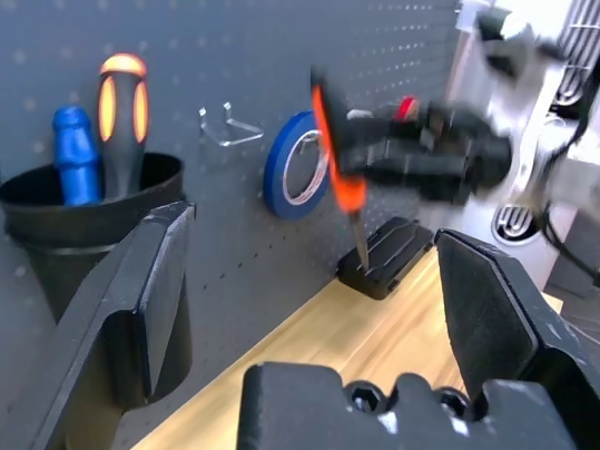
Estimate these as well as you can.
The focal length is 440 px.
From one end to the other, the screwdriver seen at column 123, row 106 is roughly 8 cm.
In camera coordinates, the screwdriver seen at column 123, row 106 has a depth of 23 cm.
